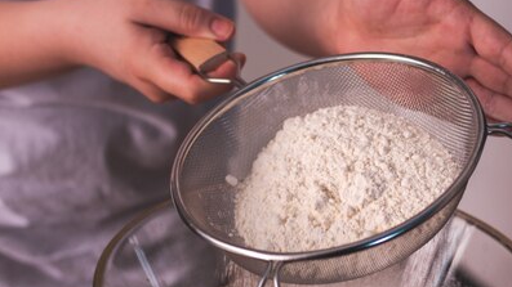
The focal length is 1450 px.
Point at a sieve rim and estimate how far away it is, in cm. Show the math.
Location: (351, 245)
Opposite edges: (170, 193), (485, 126)
Size in pixels = sqrt((485 - 170)**2 + (193 - 126)**2) = 322 px
Actual size ~ 18.8 cm
Depth = focal length * actual size / size in pixels = 1450 * 18.8 / 322 = 84.7 cm
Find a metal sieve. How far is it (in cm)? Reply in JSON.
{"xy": [302, 98], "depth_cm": 96.6}
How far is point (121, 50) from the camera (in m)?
0.922
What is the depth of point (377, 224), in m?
0.856
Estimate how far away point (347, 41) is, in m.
1.016
